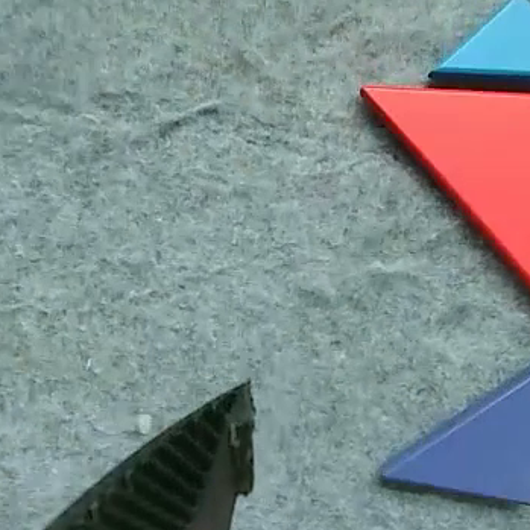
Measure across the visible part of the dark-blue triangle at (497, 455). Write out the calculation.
Physical span ≈ 3.4 cm
Edge pixels: (466, 407), (528, 503)
Apparent span = sqrt((528 - 466)^2 + (503 - 407)^2) = 114 px
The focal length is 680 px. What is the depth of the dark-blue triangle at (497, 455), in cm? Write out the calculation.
Distance = focal length * physical span / apparent span = 680 * 3.4 / 114 = 20.3 cm
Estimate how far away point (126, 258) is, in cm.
21.7
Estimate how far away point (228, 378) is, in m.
0.218
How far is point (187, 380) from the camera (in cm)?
21.8
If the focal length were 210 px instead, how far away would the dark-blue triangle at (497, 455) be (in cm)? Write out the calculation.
Distance = focal length * physical span / apparent span = 210 * 3.4 / 114 = 6.3 cm
